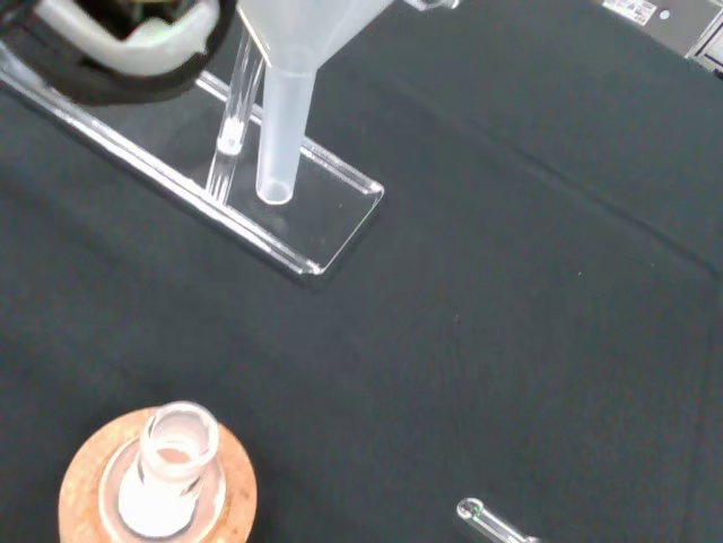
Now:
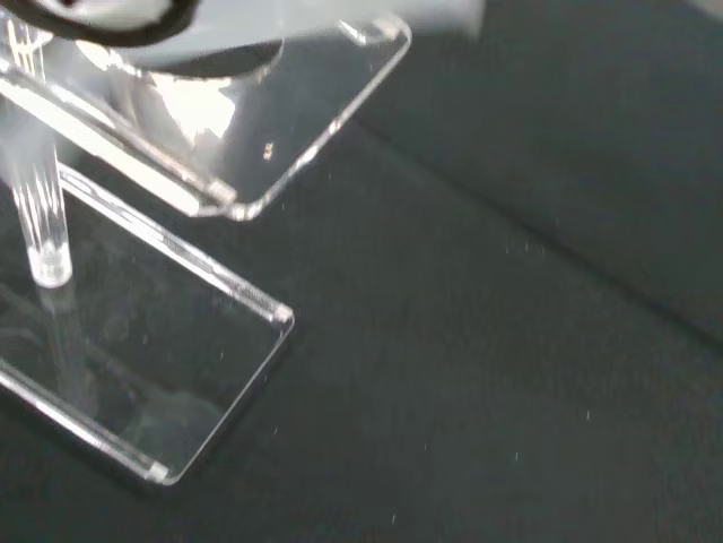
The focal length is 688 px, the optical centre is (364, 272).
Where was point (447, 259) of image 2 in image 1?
[478, 171]
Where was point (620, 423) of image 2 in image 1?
[602, 277]
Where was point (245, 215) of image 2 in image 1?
[450, 7]
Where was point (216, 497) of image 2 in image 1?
[347, 284]
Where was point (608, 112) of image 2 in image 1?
[580, 95]
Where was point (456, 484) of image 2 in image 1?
[497, 297]
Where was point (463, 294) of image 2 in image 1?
[491, 193]
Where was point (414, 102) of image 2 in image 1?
[445, 76]
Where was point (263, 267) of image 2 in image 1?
[358, 163]
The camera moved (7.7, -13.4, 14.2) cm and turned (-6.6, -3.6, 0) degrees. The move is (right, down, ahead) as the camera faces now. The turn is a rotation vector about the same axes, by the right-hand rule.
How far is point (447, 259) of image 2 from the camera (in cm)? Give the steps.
In image 1: (478, 171)
Lens distortion: small
Corrected for the turn = (478, 171) rotated by (6.6, 3.6, 0) degrees = (526, 86)
Parallax in y = 86 - 259 = -173 px
Pixels from centre = 86 - 272 = -186 px
Depth = (focal length * move down - pixels from centre * move ahead) / parallax = (688 * (-13.4) - (-186) * 14.2) / (-173) = (-9219.2 - (-2641.2)) / (-173) = -6578 / (-173) = 38.0 cm
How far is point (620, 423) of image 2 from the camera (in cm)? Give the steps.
In image 1: (602, 277)
Lens distortion: small
Corrected for the turn = (602, 277) rotated by (6.6, 3.6, 0) degrees = (653, 197)
Parallax in y = 197 - 423 = -226 px
Pixels from centre = 197 - 272 = -75 px
Depth = (focal length * move down - pixels from centre * move ahead) / parallax = (688 * (-13.4) - (-75) * 14.2) / (-226) = (-9219.2 - (-1065)) / (-226) = -8154.2 / (-226) = 36.1 cm
